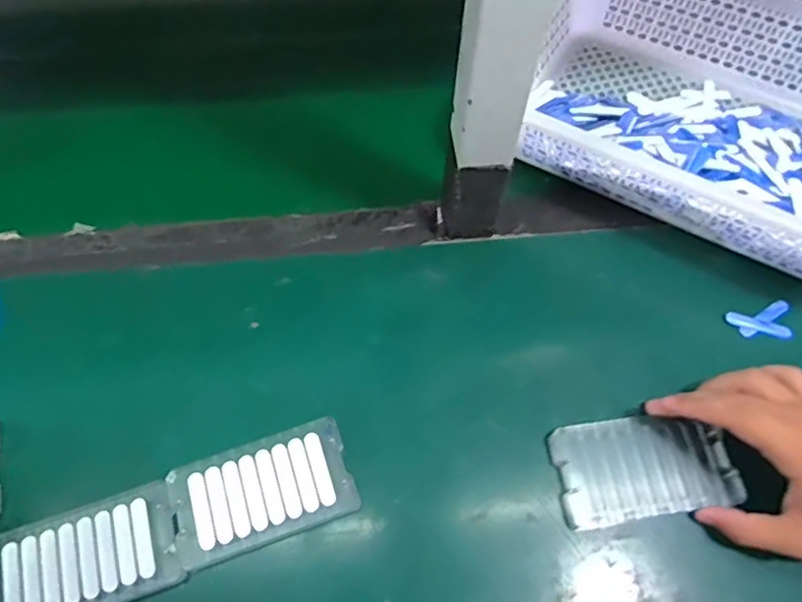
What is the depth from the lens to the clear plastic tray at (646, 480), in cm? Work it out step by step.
Edge pixels: (560, 500), (738, 470)
Physical size parallel to the image plane ≈ 12.9 cm
Size in the image = √((738 - 560)² + (500 - 470)²) = 181 px
Focal length ≈ 580 px
Depth = focal length × physical size / size in the image = 580 × 12.9 / 181 = 41.3 cm
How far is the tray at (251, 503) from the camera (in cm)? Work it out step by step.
Edge pixels: (175, 542), (354, 480)
Physical size parallel to the image plane ≈ 13.1 cm
Size in the image = √((354 - 175)² + (542 - 480)²) = 189 px
Depth = focal length × physical size / size in the image = 580 × 13.1 / 189 = 40.2 cm
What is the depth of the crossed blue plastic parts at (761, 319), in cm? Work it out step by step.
Edge pixels: (723, 317), (790, 309)
Physical size parallel to the image plane ≈ 5.4 cm
Size in the image = √((790 - 723)² + (317 - 309)²) = 67 px
Depth = focal length × physical size / size in the image = 580 × 5.4 / 67 = 46.7 cm
